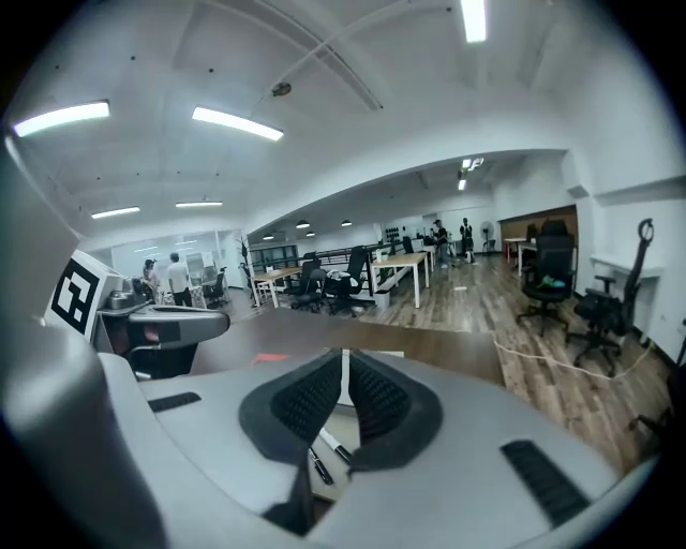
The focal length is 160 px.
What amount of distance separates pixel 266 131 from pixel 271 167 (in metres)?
2.377

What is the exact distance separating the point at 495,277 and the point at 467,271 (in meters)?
0.842

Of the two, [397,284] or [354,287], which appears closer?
[354,287]

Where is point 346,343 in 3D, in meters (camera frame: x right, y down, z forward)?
(0.005, 0.262, 0.562)

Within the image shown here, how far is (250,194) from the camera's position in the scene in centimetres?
440.1

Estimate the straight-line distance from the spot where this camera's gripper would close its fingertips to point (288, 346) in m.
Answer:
0.573

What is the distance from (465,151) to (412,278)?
3.029m

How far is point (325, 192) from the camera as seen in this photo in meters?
2.873

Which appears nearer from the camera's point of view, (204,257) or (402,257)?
(402,257)

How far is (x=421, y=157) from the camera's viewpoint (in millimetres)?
1830

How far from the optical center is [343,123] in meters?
2.280

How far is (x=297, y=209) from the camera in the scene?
11.187 ft

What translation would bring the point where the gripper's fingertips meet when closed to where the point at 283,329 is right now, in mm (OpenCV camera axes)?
(-294, 228, 627)

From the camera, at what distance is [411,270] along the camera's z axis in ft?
15.420

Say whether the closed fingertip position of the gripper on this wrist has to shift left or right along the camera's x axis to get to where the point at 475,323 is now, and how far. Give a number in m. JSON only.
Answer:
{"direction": "right", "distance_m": 1.533}

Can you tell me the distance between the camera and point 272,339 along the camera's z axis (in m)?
0.648

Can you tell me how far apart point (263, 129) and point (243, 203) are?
390.5 cm

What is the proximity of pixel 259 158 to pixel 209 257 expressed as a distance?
3.491 metres

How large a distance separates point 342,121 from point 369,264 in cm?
263.4

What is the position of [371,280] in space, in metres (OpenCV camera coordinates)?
(0.446, 0.146, 2.757)

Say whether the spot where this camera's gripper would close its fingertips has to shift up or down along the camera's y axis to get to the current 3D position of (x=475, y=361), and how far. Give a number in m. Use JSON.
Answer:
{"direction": "down", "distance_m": 0.189}

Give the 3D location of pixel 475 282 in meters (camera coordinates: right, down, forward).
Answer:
(2.646, 0.217, 2.781)

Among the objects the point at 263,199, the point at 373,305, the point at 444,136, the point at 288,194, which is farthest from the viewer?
the point at 263,199

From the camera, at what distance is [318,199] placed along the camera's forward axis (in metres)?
3.011

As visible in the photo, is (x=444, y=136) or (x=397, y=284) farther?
(x=397, y=284)

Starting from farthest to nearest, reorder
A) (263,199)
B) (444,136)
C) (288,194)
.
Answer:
(263,199)
(288,194)
(444,136)

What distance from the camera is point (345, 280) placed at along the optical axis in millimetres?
2561
